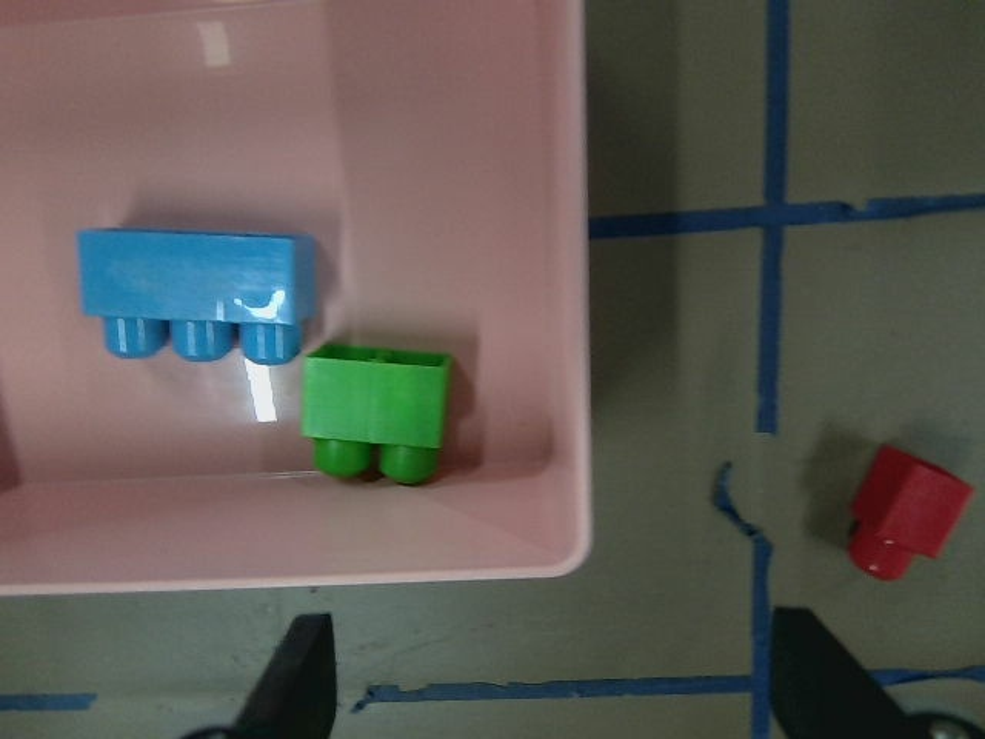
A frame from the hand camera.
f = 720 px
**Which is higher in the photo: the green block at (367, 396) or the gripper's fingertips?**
the green block at (367, 396)

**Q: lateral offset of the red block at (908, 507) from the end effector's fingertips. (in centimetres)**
right: 17.3

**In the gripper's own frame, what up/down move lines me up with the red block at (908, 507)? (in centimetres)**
down: 2.2

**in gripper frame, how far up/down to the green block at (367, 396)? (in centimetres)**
up: 2.8

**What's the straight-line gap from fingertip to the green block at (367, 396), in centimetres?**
17.6

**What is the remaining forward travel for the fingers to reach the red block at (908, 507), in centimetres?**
16.0

